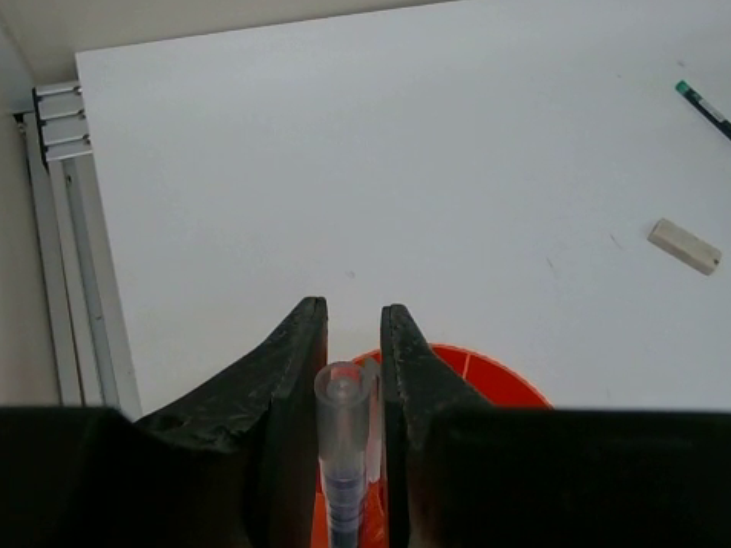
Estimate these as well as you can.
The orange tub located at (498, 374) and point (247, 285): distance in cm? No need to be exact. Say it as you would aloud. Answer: nineteen centimetres
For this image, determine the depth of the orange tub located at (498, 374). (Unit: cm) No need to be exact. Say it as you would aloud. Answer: thirty-one centimetres
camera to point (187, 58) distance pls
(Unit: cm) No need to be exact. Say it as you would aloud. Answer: fifty-three centimetres
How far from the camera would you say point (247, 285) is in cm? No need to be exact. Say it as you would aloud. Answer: forty-two centimetres
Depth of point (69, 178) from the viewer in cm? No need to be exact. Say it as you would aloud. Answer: forty-eight centimetres
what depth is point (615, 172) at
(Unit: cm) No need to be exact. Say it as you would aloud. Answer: fifty-two centimetres
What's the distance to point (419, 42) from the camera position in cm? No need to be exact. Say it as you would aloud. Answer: fifty-eight centimetres
